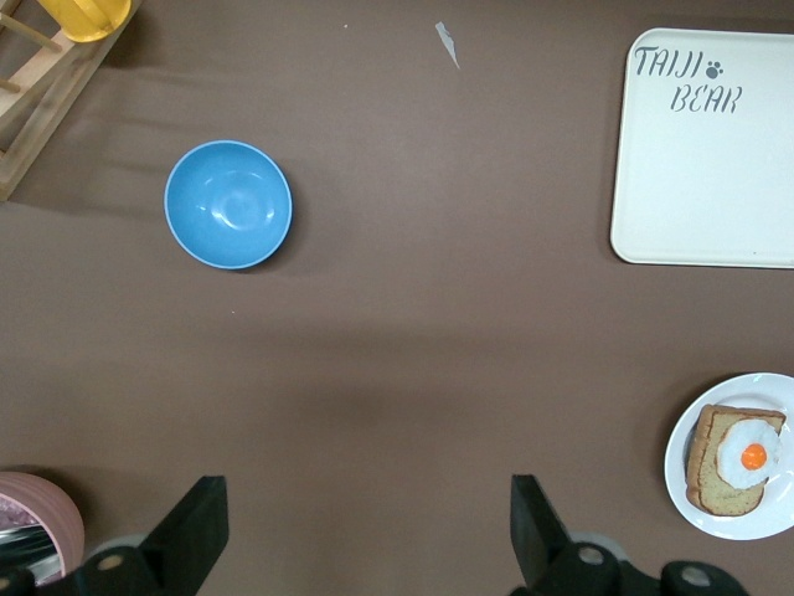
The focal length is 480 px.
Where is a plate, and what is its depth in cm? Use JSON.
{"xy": [759, 390], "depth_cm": 58.7}
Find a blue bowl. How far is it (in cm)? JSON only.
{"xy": [227, 193], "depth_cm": 54.1}
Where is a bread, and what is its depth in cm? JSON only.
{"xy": [710, 493], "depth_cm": 58.9}
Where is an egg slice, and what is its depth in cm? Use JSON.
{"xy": [748, 452], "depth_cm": 58.1}
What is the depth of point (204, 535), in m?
0.133
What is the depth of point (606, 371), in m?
0.601
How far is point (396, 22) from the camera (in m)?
0.535
